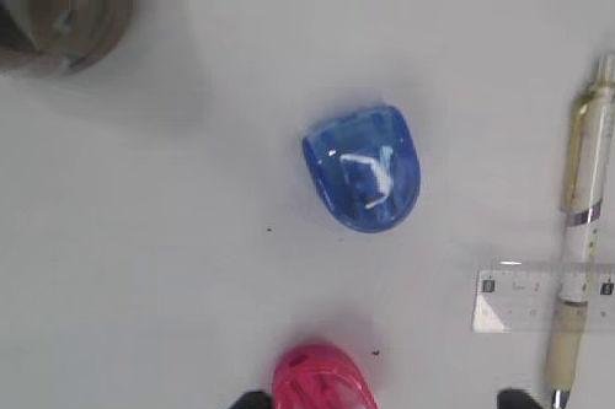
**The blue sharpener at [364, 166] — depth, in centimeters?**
About 20.2 centimeters from the camera.

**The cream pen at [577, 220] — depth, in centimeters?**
About 23.4 centimeters from the camera.

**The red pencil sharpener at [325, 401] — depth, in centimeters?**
About 22.6 centimeters from the camera.

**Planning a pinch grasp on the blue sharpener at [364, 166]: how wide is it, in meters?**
0.036 meters or so.

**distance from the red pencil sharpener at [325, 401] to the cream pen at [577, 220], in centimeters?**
roughly 11.8 centimeters

